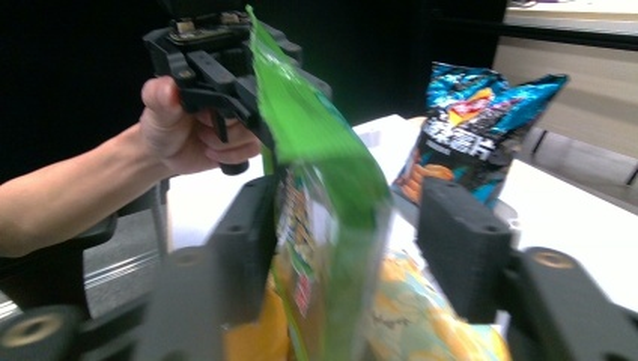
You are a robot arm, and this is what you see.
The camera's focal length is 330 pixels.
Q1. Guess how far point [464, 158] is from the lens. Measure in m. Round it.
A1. About 0.36 m.

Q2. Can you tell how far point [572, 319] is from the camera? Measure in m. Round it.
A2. Its depth is about 0.05 m.

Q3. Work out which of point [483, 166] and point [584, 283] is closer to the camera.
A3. Point [584, 283], it seems.

